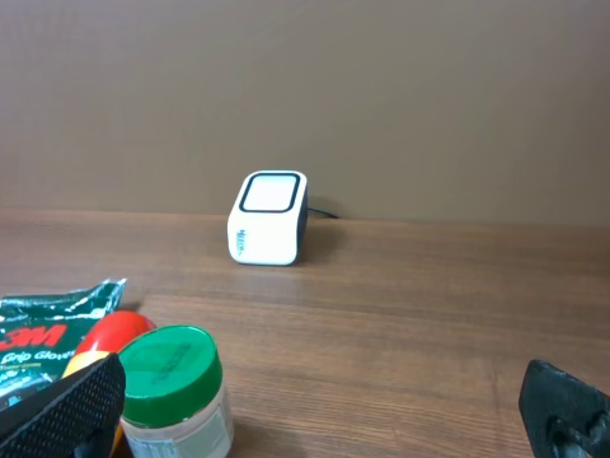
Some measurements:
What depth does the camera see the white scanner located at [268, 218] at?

51.4 centimetres

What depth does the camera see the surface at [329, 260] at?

52.8 centimetres

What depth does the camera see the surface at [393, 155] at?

58.8 centimetres

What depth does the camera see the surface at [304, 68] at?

56.3 centimetres

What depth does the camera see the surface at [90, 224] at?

69.2 centimetres

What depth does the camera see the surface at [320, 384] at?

34.0 centimetres

